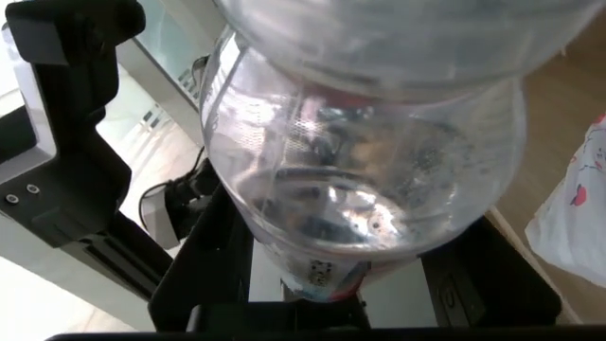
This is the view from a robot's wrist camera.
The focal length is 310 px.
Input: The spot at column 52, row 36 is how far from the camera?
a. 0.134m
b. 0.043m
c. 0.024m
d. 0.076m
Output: a.
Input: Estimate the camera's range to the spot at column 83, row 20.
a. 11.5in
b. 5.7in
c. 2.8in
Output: b.
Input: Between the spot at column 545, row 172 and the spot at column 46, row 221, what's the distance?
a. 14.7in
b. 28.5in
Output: b.
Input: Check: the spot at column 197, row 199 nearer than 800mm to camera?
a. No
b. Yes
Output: b.
